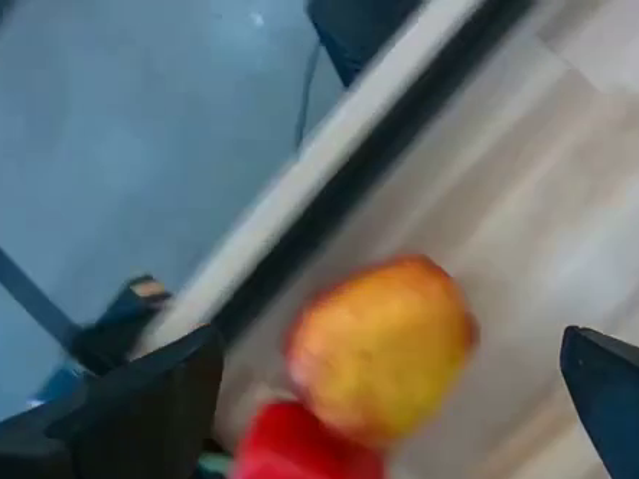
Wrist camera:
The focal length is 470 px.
Input: Compared with the jaws, is the red pepper at (309, 476) on the left or the right?
Output: left
Input: What's the forward offset of the fruit at (382, 336) from the fingertips along the tool axis? Measure in mm.
Output: 64 millimetres
Input: How far ahead of the fingertips, in the direction they point, is the red pepper at (309, 476)? Measure in mm.
Output: 58 millimetres
Input: Is the robot's tool lined up with the fruit at (382, 336), allowing 20 millimetres of error?
Output: no
Input: In the end effector's frame, what's the up/down move from the current aim to the red pepper at (309, 476)? Measure in mm.
Output: down by 96 millimetres
